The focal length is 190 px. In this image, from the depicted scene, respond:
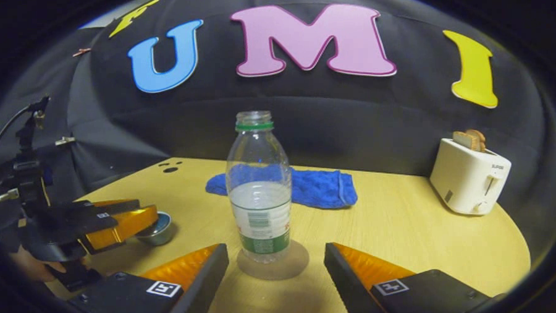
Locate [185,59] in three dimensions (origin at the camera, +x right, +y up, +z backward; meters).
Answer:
(-0.284, 0.374, -0.447)

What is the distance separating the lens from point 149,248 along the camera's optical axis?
221mm

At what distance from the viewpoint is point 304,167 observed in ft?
1.892

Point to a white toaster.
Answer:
(469, 177)

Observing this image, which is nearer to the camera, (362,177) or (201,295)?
(201,295)

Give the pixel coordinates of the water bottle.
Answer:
(258, 189)

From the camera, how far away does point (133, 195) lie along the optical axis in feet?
1.378

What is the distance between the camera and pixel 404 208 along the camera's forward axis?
0.314 metres

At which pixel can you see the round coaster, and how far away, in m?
(286, 265), 0.210 m

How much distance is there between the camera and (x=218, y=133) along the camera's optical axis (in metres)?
0.596

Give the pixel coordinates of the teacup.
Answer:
(158, 231)

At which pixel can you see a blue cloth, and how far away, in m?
(312,187), 0.412 m

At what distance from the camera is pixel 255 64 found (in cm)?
43.9

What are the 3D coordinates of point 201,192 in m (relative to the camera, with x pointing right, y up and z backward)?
(-0.197, -0.099, -0.443)

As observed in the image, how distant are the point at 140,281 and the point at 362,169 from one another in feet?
1.912

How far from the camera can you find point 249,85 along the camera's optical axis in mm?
479

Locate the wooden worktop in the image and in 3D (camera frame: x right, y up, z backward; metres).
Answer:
(410, 227), at (0.247, -0.133, -0.249)

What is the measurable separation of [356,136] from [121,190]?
0.778m

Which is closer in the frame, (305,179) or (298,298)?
(298,298)

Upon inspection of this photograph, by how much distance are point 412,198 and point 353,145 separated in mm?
234

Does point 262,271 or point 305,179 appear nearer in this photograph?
point 262,271

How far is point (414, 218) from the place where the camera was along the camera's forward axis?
0.897ft

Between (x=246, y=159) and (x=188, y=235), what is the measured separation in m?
0.223
